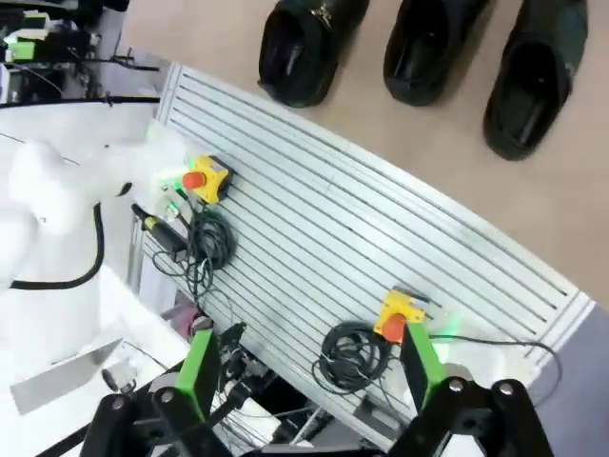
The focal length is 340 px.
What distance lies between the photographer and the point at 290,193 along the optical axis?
0.69 meters

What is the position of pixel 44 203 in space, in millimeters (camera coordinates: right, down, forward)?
(-453, -55, 481)

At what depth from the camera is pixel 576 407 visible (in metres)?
1.10

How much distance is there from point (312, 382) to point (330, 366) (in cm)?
12.3

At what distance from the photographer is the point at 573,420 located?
1.11 m

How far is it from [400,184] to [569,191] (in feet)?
0.96

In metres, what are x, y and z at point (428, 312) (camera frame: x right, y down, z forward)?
(0.226, 0.142, 0.595)

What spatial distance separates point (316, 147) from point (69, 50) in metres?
2.70

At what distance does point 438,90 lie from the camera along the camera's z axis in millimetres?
346

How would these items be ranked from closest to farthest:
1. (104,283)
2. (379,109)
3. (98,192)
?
(379,109) < (98,192) < (104,283)

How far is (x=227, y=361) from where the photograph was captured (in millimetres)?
788

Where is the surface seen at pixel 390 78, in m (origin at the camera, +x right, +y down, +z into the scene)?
(0.087, -0.158, 0.320)

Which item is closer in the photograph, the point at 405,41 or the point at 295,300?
the point at 405,41

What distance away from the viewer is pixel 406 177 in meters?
0.56

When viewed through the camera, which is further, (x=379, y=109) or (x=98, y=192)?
(x=98, y=192)

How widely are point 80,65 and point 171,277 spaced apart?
2605mm

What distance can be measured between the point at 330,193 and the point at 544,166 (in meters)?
0.39

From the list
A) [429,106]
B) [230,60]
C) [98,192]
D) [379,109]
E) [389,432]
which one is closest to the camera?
[429,106]

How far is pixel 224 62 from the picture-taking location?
1.720 ft

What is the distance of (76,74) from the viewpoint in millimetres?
2339

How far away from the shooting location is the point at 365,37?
0.41m

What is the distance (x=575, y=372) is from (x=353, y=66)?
154.3 cm

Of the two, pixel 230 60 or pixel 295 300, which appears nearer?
pixel 230 60
